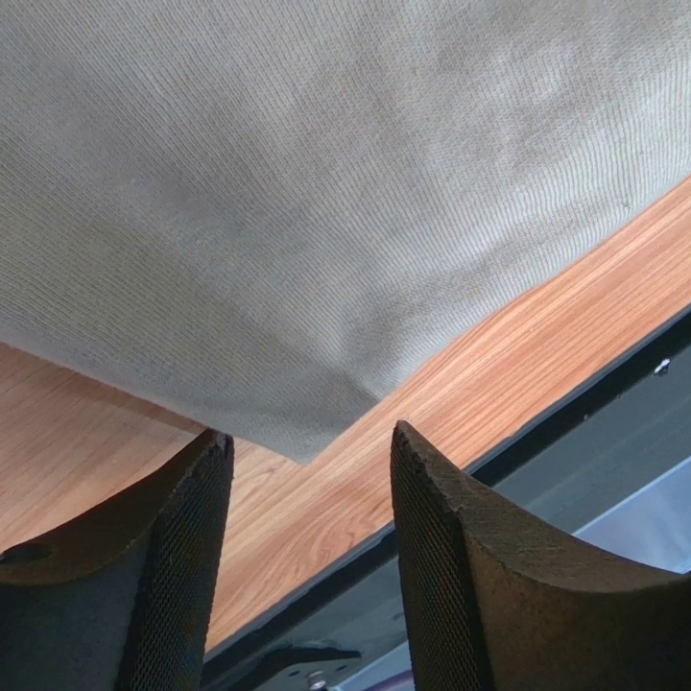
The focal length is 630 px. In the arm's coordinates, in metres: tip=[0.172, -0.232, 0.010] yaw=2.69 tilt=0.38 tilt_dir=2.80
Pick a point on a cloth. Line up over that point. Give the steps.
Cloth: pixel (219, 195)
Going straight down, the gripper lands at: (302, 419)
Offset right in the image ≈ -0.013 m
Offset up in the image ≈ 0.066 m
Image right, in the arm's axes = (cos(yaw), sin(yaw)) = (cos(2.69), sin(2.69)) = (-0.900, 0.436)
Image up, in the arm's axes = (-sin(yaw), cos(yaw)) = (-0.436, -0.900)
Move = offset right · image right + offset up · image up = -0.013 · (-0.900, 0.436) + 0.066 · (-0.436, -0.900) = (-0.017, -0.065) m
Target = tip + move = (0.172, -0.232) + (-0.017, -0.065) = (0.155, -0.297) m
Length of the move = √((-0.017)² + (-0.065)²) = 0.067 m
Lined up to begin with (within 0.02 m)? 0.067 ≥ 0.02, so no
